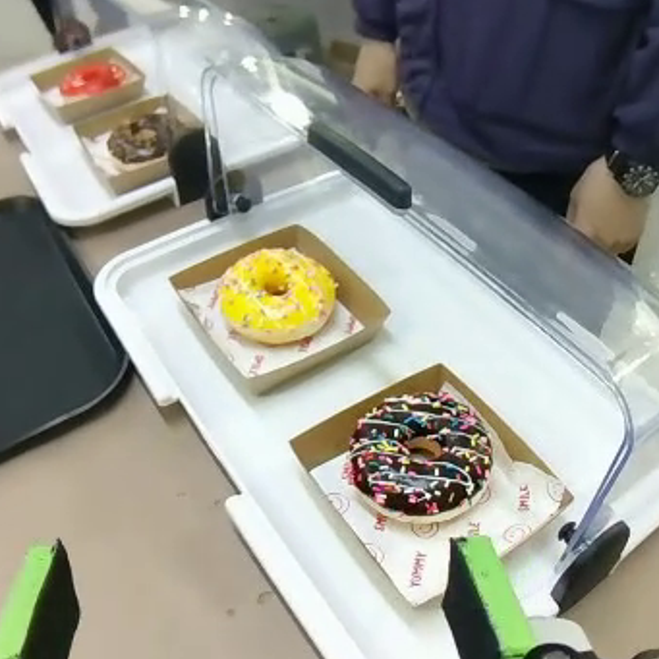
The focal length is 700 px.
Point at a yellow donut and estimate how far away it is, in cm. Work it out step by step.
Location: (279, 292)
Endpoints: (221, 296), (335, 296)
Size in the image = 335 − 221 = 114 px
Real size ≈ 9.0 cm
Depth = focal length × real size / size in the image = 700 × 9.0 / 114 = 55.3 cm
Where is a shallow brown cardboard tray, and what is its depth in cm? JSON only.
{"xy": [356, 292], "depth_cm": 55.6}
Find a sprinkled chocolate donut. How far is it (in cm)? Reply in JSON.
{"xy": [422, 447], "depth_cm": 45.2}
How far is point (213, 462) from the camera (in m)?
0.501
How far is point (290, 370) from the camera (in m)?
0.520
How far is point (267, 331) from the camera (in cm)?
53.1
